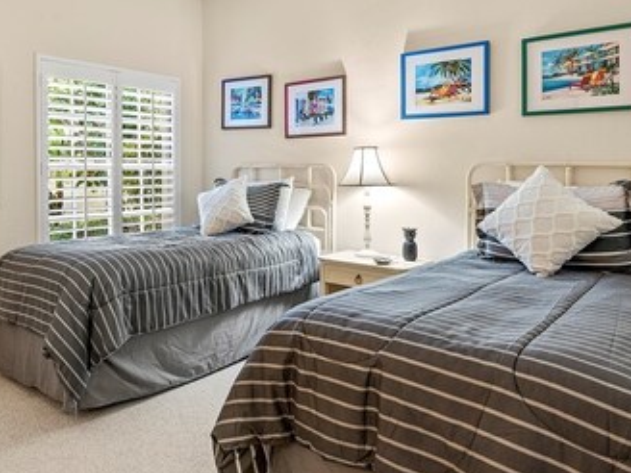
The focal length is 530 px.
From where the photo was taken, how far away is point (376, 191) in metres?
3.96

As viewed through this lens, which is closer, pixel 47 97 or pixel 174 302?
pixel 174 302

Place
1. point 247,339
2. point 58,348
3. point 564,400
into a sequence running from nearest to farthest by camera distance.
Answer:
point 564,400 < point 58,348 < point 247,339

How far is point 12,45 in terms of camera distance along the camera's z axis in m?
3.25

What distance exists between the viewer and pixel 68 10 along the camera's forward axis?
3.59m

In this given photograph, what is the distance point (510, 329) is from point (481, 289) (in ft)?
1.73

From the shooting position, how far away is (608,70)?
3132 millimetres

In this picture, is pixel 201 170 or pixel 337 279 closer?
pixel 337 279

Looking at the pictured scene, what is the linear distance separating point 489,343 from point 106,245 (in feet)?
7.21

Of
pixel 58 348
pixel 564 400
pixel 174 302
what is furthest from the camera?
pixel 174 302

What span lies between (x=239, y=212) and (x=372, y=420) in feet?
7.41

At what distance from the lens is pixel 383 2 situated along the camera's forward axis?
12.5 ft

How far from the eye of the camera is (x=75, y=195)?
3.77 meters

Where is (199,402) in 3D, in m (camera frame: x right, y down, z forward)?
(-0.62, 0.86, 2.77)

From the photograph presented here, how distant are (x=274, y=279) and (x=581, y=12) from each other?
2314 mm

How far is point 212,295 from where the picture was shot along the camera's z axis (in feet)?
9.81

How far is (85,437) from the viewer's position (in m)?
2.31

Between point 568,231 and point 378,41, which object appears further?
point 378,41

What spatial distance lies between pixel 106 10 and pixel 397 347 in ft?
11.9

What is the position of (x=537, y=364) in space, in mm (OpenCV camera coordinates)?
(505, 295, 1432)

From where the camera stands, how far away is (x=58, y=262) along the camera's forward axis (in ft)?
8.29

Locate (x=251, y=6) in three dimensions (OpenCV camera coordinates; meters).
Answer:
(-0.57, -2.01, 4.45)

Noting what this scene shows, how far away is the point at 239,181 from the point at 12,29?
1920 mm
